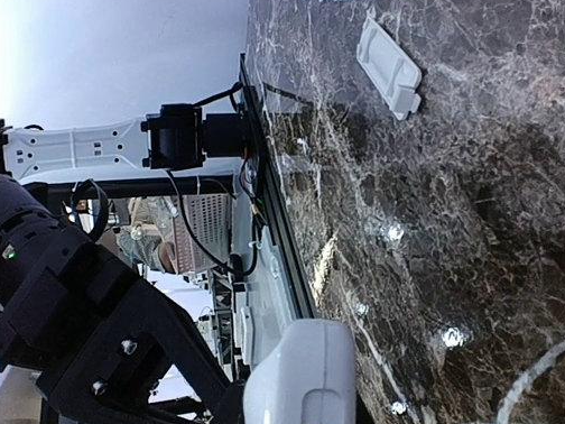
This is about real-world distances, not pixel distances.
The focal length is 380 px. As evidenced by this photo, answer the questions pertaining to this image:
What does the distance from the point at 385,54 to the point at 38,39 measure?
659 mm

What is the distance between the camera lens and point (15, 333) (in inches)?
4.40

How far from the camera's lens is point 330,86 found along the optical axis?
226mm

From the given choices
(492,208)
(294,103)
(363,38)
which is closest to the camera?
(492,208)

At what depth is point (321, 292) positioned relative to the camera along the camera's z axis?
0.269 meters

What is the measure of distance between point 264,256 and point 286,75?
0.228 meters

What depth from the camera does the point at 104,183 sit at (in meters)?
0.782

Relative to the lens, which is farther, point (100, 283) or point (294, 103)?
point (294, 103)

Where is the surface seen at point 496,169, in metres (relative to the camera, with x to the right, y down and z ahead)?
(0.061, -0.012, 0.097)

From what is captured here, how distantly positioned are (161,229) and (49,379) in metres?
0.847

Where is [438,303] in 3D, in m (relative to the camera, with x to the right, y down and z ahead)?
(0.056, 0.033, 0.129)

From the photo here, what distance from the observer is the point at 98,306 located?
0.430ft

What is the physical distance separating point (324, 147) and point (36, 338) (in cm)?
19.5

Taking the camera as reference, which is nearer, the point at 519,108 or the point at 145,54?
the point at 519,108

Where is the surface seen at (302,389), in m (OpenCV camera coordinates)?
(0.003, 0.031, 0.062)

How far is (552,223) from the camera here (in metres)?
0.078

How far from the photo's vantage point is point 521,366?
0.087m

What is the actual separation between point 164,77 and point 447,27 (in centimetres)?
63.5

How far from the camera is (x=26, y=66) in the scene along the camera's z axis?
56.5 centimetres

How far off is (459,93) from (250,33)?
49.4 cm

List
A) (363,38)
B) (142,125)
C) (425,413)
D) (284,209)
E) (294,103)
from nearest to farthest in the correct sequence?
(425,413) → (363,38) → (294,103) → (284,209) → (142,125)

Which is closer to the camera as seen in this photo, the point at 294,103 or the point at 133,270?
the point at 133,270

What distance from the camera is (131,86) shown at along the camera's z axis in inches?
25.70
